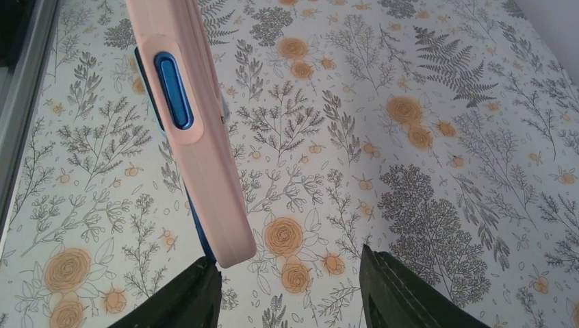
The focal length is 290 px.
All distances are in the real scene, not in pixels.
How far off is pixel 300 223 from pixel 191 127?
0.24m

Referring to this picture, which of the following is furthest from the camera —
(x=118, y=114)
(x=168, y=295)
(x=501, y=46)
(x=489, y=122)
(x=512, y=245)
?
(x=501, y=46)

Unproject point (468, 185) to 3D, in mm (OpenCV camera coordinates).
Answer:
(203, 25, 330)

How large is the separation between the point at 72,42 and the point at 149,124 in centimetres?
18.0

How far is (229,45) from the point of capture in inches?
15.92

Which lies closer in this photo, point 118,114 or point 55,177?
point 55,177

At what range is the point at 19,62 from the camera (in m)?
0.37

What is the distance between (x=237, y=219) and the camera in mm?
80

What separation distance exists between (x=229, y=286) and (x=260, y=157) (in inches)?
5.39

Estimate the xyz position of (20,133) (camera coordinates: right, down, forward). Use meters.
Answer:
(-0.303, -0.035, 0.329)

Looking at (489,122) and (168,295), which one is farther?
(489,122)

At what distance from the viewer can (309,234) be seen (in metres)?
0.30

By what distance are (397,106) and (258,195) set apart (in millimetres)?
210

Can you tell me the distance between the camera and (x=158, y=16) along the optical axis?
0.231 feet

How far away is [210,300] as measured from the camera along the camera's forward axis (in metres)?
0.09

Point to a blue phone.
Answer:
(197, 222)

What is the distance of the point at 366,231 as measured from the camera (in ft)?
0.99

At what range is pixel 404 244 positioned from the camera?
29.7 centimetres
